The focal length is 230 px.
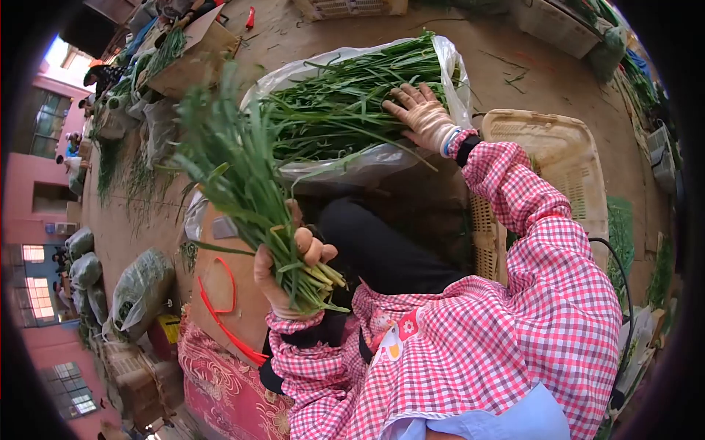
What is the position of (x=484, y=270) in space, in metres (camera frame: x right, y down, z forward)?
(0.448, 0.155, 0.620)

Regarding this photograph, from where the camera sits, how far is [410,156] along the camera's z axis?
453mm

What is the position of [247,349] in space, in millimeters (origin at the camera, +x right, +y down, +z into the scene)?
(-337, 433, 627)

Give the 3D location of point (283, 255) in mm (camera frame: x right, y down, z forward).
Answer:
(-72, 39, 252)

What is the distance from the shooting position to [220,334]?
0.668 meters

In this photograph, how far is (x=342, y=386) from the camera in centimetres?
33.5

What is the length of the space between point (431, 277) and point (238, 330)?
2.105 feet

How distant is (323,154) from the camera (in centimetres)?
50.6

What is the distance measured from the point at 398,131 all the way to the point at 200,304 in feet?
2.910

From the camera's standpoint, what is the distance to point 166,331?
0.950m

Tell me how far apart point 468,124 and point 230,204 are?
43.2 centimetres

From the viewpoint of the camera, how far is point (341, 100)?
46.9 centimetres

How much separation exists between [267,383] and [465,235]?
33.09 inches

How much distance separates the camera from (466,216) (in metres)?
0.786

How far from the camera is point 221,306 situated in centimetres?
67.1

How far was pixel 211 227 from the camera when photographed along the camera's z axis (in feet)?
2.262
